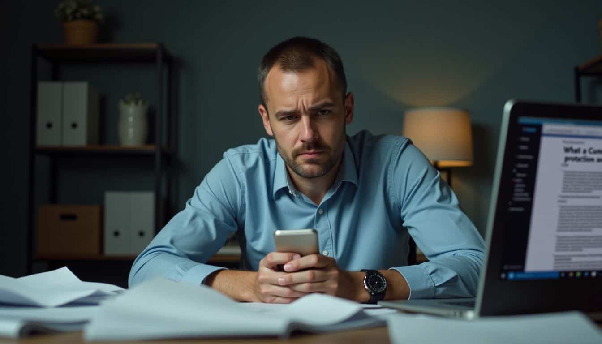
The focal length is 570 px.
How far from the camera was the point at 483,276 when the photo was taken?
719 millimetres

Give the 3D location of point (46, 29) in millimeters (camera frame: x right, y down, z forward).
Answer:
(-1512, -849, 3365)

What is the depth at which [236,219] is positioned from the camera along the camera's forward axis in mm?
1610

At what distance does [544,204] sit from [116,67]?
3.03 m

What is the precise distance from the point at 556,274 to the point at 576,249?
1.7 inches

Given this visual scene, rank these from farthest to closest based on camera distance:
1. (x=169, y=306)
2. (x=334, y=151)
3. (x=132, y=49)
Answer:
(x=132, y=49)
(x=334, y=151)
(x=169, y=306)

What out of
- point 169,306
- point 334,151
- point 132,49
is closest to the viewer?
point 169,306

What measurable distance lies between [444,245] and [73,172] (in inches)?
102

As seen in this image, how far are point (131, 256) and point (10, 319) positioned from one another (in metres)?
2.34

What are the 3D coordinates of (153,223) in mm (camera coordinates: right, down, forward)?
(-775, 269, 2971)

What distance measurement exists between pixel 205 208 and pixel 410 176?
0.56m

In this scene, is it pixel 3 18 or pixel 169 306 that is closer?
pixel 169 306

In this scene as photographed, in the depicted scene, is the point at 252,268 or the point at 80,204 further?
the point at 80,204

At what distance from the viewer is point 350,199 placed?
5.14ft

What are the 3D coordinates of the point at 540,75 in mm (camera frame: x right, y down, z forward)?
(1428, -577, 3367)

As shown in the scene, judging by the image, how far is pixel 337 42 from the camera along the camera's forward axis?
3367 mm

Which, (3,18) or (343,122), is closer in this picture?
(343,122)

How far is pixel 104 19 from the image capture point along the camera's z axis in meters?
3.34

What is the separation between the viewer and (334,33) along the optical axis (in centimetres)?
337

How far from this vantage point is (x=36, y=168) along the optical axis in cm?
330

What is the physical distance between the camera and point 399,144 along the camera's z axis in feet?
5.29

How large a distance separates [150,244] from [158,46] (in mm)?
1866

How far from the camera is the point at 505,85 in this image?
3.36 meters
